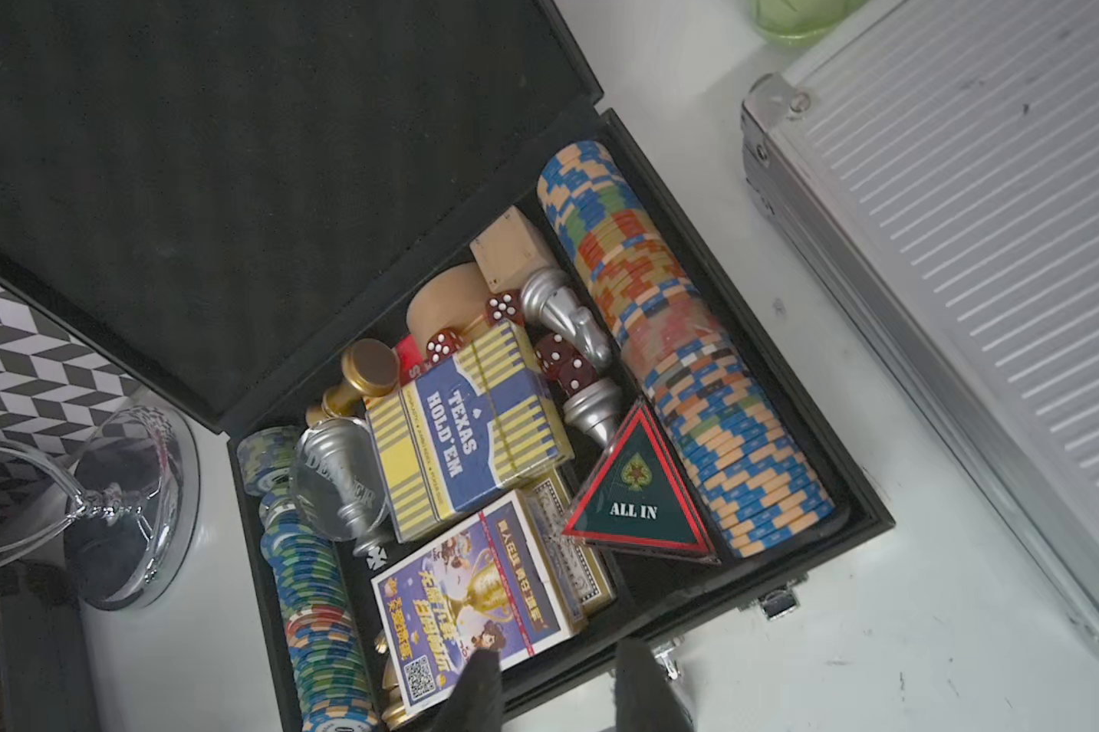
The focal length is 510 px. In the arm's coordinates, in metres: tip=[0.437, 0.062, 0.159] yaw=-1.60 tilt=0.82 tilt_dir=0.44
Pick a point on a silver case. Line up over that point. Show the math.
Silver case: at (1026, 216)
Spot straight below the gripper: (650, 589)
Gap right in the picture ≈ 0.114 m
Gap up in the picture ≈ 0.100 m
Picture right, in the arm's axes = (cos(yaw), sin(yaw)) = (cos(-1.60), sin(-1.60)) = (-0.029, -1.000)
Picture up, in the arm's axes = (-sin(yaw), cos(yaw)) = (1.000, -0.029)
Move = gap right * picture right + gap up * picture up = 0.114 * (-0.029, -1.000) + 0.100 * (1.000, -0.029) = (0.097, -0.117) m
Goal = tip + move = (0.437, 0.062) + (0.097, -0.117) = (0.534, -0.055) m
Length of the move = sqrt(0.097^2 + (-0.117)^2) = 0.152 m
Lined up before moving (within 0.02 m)? 0.152 >= 0.02, so no
